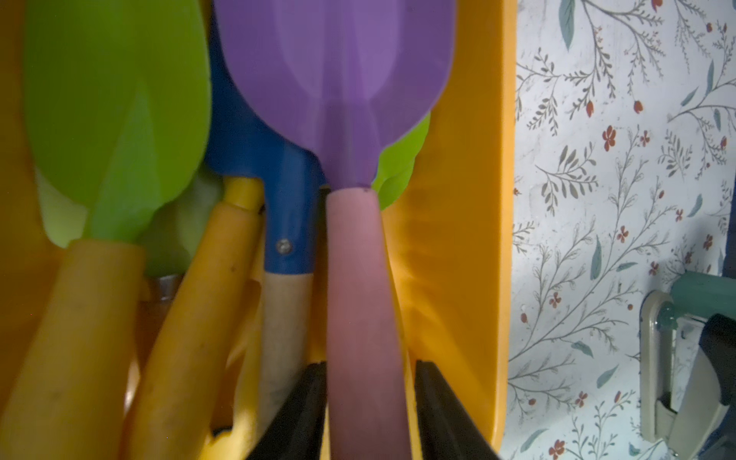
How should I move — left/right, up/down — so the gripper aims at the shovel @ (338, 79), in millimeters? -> Needs 10 mm to the left and 91 mm up to point at the shovel @ (338, 79).
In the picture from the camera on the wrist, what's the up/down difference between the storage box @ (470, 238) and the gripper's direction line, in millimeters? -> 39 mm up in the wrist view.
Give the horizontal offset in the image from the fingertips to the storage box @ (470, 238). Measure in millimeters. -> Probably 41 mm to the right.
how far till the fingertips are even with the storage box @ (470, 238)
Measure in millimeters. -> 26 mm forward.
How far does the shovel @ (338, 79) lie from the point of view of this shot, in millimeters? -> 86 mm from the camera.
